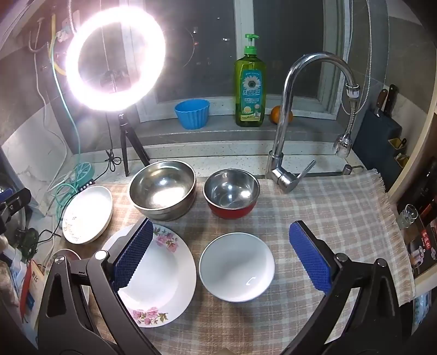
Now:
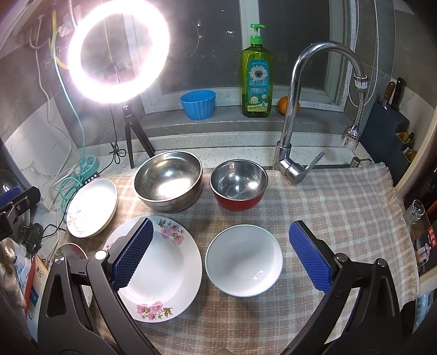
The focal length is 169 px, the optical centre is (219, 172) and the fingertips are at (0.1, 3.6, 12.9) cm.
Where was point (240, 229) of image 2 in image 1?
[233, 236]
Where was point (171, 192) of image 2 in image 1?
[166, 200]
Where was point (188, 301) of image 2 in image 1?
[183, 306]
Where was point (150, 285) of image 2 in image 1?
[146, 291]
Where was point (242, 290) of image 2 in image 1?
[236, 295]
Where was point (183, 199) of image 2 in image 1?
[178, 208]
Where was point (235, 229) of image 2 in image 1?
[228, 237]
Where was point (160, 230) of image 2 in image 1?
[155, 237]
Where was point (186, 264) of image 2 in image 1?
[180, 271]
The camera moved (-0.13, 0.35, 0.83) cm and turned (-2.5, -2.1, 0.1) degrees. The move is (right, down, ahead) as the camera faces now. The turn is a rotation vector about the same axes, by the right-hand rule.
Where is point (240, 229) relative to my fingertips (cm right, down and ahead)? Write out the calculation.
In image 1: (233, 236)
Lens distortion: small
Corrected for the turn = (233, 236) rotated by (2.5, 2.1, -0.1) degrees = (239, 228)
Disparity in x = 239 - 240 = -1 px, too small to triangulate
Depth ≈ 24.6 cm
Right of the camera ≈ 3.2 cm
Down from the camera ≈ 8.6 cm
From the fingertips = (right, down, depth) - fingertips = (3.2, 8.6, 24.6) - (0.1, 3.6, 12.9) = (3.1, 5.0, 11.7) cm
Between the fingers? no
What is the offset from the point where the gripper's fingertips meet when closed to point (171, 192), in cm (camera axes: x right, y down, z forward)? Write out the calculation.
In image 1: (166, 200)
Lens distortion: small
Corrected for the turn = (166, 200) rotated by (2.5, 2.1, -0.1) degrees = (173, 192)
Disparity in x = 173 - 171 = 2 px, too small to triangulate
Depth ≈ 35.4 cm
Right of the camera ≈ -10.3 cm
Down from the camera ≈ 4.2 cm
From the fingertips = (right, down, depth) - fingertips = (-10.3, 4.2, 35.4) - (0.1, 3.6, 12.9) = (-10.4, 0.6, 22.5) cm
Between the fingers? no
